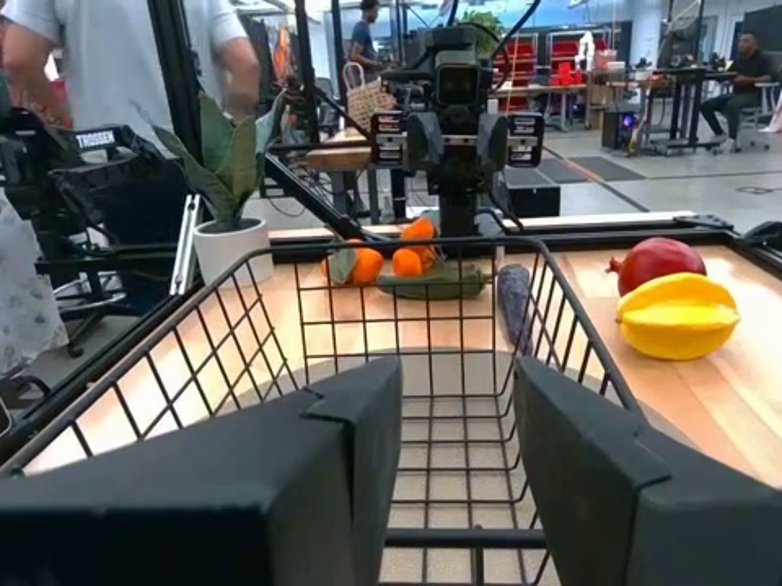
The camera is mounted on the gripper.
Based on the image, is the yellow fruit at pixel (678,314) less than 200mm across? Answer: Yes.
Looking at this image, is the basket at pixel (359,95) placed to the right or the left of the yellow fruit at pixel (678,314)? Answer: left
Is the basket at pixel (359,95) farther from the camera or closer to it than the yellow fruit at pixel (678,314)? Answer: farther
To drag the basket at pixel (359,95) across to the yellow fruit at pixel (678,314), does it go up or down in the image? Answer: down
